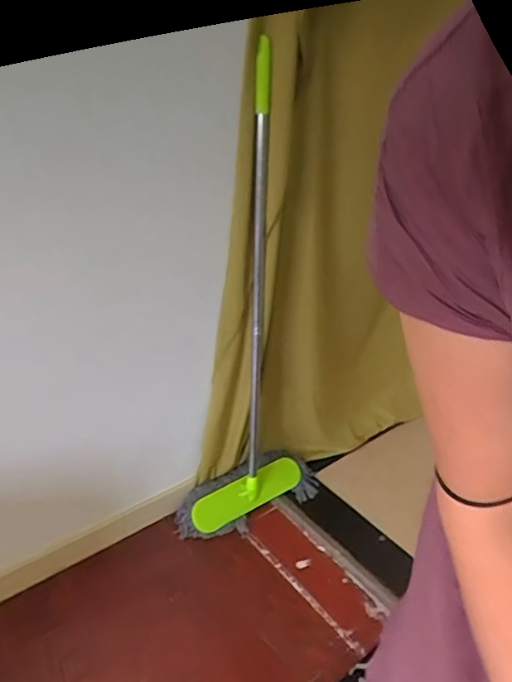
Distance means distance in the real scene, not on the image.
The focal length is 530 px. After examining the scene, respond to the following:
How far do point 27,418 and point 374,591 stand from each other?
0.931m

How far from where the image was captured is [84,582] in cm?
131.9

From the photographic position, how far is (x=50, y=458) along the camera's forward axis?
117.7 centimetres

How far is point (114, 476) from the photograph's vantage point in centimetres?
134.8

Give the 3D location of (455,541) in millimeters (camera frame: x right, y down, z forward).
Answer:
(147, 149, 395)

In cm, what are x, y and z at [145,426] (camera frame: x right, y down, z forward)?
(-27.6, 21.4, 133.3)

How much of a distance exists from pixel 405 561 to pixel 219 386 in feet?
2.424

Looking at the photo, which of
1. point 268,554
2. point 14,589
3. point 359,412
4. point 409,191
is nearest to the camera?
point 409,191

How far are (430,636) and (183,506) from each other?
1.062 meters

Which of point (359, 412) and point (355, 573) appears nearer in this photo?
point (355, 573)

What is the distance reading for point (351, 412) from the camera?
1.811 meters

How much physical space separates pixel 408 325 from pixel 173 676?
111.7 centimetres

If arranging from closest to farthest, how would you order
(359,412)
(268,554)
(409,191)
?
(409,191)
(268,554)
(359,412)

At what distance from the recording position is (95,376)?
1.080 m

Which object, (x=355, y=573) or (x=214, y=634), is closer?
(x=214, y=634)

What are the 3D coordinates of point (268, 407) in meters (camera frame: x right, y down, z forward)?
(0.035, 0.194, 1.553)

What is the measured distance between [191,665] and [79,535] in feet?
1.351

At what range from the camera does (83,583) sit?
1317mm

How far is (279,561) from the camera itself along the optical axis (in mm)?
1403

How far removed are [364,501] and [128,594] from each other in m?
0.791

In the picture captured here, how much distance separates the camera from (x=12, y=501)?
1184mm

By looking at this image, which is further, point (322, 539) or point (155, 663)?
point (322, 539)

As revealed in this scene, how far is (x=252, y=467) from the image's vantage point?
1509 millimetres
